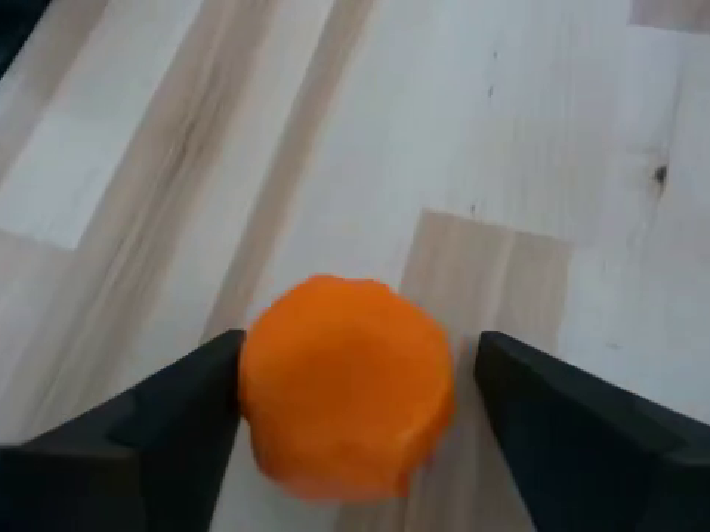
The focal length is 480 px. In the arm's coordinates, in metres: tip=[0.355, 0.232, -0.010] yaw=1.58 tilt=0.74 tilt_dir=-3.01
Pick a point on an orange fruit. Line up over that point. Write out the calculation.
Orange fruit: pixel (348, 387)
Spot straight below the gripper: (366, 348)
Gap right in the picture ≈ -0.003 m
Gap up in the picture ≈ -0.012 m
Picture right, in the arm's axes = (cos(yaw), sin(yaw)) = (cos(1.58), sin(1.58)) = (-0.009, 1.000)
Picture up, in the arm's axes = (-sin(yaw), cos(yaw)) = (-1.000, -0.009)
Move = gap right × picture right + gap up × picture up = -0.003 × (-0.009, 1.000) + (-0.012) × (-1.000, -0.009) = (0.012, -0.003) m
Goal = tip + move = (0.355, 0.232) + (0.012, -0.003) = (0.367, 0.229) m
Length of the move = √(0.012² + (-0.003)²) = 0.012 m
Lined up already (within 0.02 m)? 0.012 < 0.02, so yes
